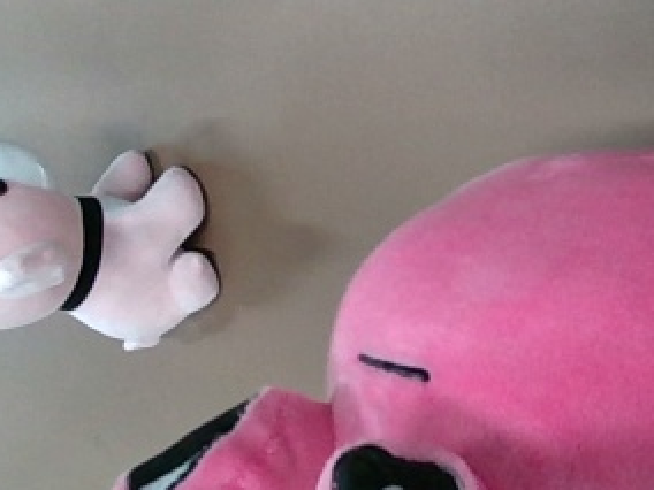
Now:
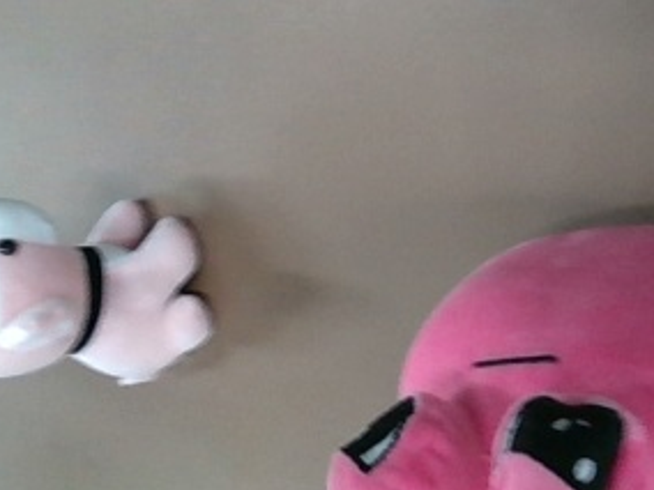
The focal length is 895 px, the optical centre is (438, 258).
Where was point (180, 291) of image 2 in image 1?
[185, 246]
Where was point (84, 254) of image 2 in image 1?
[80, 201]
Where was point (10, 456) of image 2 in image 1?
[18, 435]
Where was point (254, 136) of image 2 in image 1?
[263, 73]
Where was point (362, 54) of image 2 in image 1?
out of view
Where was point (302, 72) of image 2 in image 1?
out of view
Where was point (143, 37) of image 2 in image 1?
out of view
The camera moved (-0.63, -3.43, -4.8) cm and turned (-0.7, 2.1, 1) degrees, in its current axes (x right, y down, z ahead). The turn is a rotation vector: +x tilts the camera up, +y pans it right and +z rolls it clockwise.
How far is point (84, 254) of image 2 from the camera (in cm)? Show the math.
Match in image 1: (80, 201)
Lens distortion: small
Corrected for the turn = (80, 201) rotated by (0.7, -2.1, -1) degrees = (40, 196)
Parallax in y = 196 − 254 = -58 px
Pixels from centre = 196 − 258 = -62 px
Depth = (focal length × move down − pixels from centre × move ahead) / parallax = (895 × (-3.43) − (-62) × (-4.8)) / (-58) = (-3069.85 − 297.6) / (-58) = -3367.45 / (-58) = 58.1 cm
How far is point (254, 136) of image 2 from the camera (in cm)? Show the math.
Match in image 1: (263, 73)
Lens distortion: small
Corrected for the turn = (263, 73) rotated by (0.7, -2.1, -1) degrees = (225, 63)
Parallax in y = 63 − 136 = -73 px
Pixels from centre = 63 − 258 = -195 px
Depth = (focal length × move down − pixels from centre × move ahead) / parallax = (895 × (-3.43) − (-195) × (-4.8)) / (-73) = (-3069.85 − 936) / (-73) = -4005.85 / (-73) = 54.9 cm
